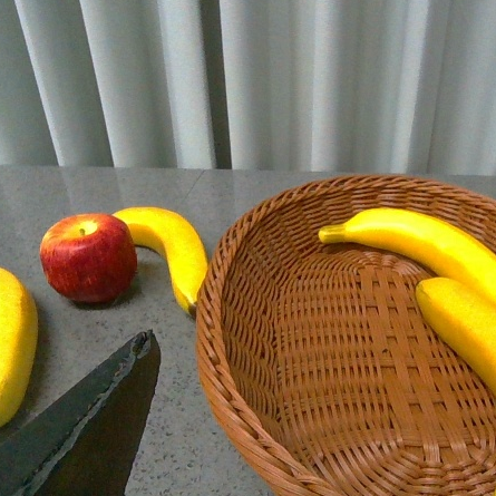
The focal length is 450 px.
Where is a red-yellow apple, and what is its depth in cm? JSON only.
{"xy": [86, 252], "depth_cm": 33.9}
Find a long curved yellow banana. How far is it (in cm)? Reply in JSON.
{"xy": [424, 237], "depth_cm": 37.4}
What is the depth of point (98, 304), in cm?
36.4
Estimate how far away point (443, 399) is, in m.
0.269
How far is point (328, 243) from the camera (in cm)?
40.8
